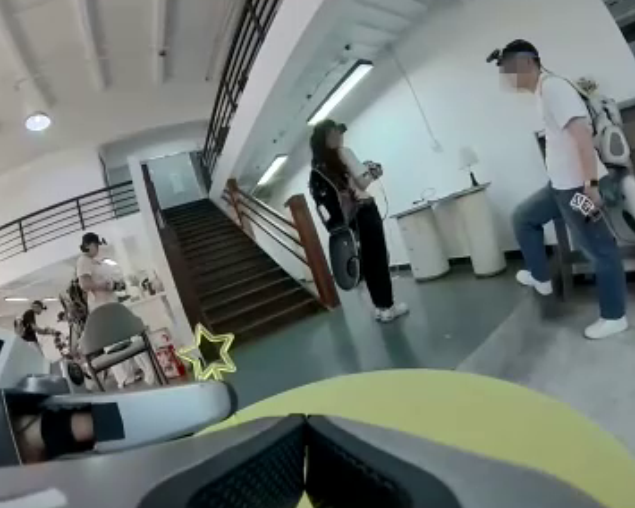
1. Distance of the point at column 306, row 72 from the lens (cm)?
about 262.3 cm
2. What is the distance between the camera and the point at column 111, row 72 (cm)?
about 469.3 cm
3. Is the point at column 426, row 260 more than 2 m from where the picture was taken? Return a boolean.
true
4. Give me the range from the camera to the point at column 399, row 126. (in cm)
about 278.9 cm
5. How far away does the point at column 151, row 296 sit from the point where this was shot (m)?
about 2.125 m
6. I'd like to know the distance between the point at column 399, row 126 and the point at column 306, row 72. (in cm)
about 113.8 cm
